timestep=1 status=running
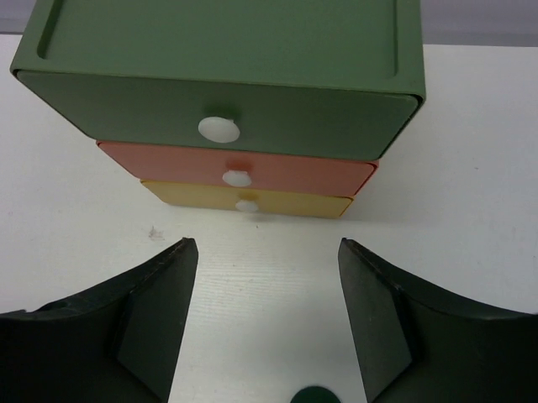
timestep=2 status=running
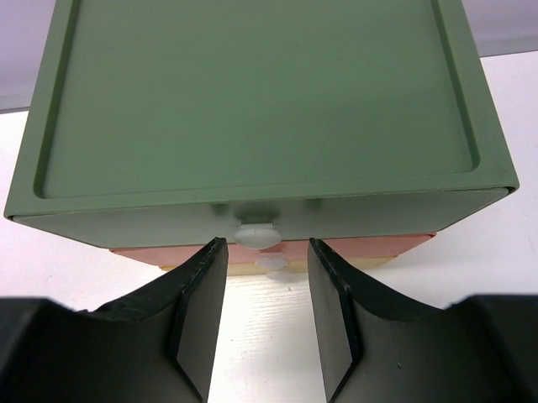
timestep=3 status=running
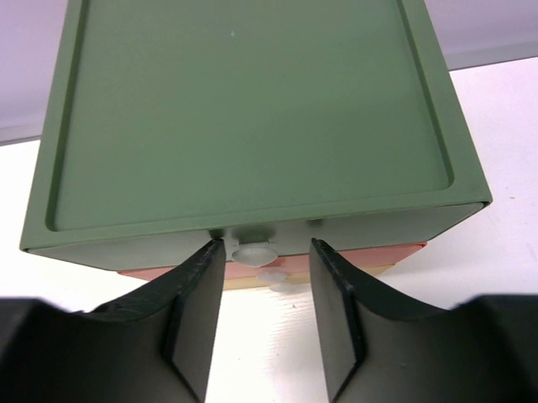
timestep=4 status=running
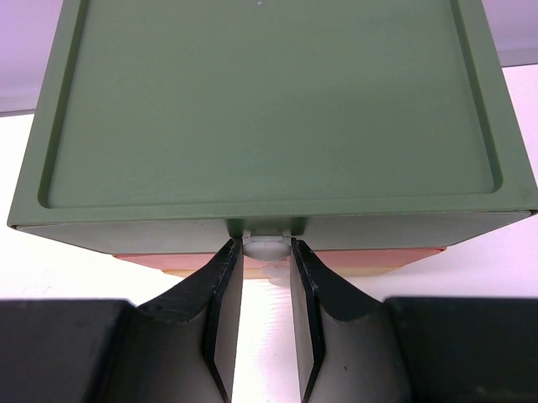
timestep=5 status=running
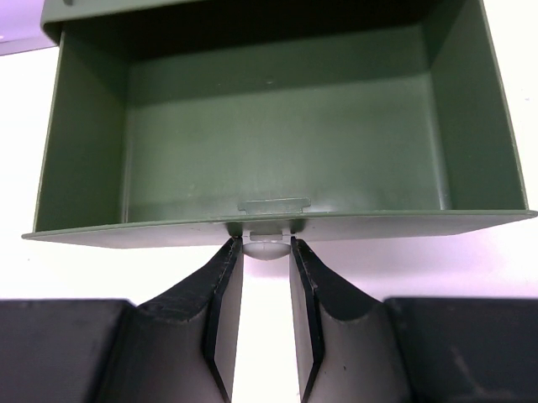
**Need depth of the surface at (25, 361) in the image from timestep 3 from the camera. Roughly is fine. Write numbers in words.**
four centimetres

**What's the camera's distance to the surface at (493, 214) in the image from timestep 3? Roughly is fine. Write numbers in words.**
thirty-three centimetres

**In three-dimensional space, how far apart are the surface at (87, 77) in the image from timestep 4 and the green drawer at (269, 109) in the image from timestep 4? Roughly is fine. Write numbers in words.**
eight centimetres

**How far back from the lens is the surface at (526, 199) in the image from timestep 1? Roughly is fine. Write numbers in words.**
thirty-five centimetres

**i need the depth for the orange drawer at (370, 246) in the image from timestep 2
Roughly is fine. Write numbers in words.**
twenty centimetres

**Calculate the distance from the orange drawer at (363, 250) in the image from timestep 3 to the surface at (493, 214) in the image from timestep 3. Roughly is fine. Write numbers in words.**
twenty-two centimetres

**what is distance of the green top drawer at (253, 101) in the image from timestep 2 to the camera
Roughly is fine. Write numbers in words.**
thirteen centimetres

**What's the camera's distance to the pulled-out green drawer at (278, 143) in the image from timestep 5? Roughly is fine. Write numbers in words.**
eighteen centimetres

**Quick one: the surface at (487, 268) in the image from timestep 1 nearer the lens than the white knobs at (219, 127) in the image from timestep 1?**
no

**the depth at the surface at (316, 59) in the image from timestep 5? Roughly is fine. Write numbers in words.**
nineteen centimetres

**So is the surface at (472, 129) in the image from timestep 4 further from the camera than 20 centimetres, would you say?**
no

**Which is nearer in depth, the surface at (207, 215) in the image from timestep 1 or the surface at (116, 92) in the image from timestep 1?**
the surface at (116, 92) in the image from timestep 1

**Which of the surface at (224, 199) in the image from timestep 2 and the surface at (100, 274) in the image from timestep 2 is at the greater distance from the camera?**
the surface at (100, 274) in the image from timestep 2

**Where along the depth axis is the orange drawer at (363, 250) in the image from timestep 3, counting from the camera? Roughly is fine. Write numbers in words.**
nineteen centimetres

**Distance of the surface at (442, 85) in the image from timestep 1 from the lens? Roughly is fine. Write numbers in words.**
thirty-nine centimetres

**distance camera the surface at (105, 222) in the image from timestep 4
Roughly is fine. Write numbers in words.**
twelve centimetres

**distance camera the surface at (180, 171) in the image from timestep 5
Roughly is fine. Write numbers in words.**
nineteen centimetres

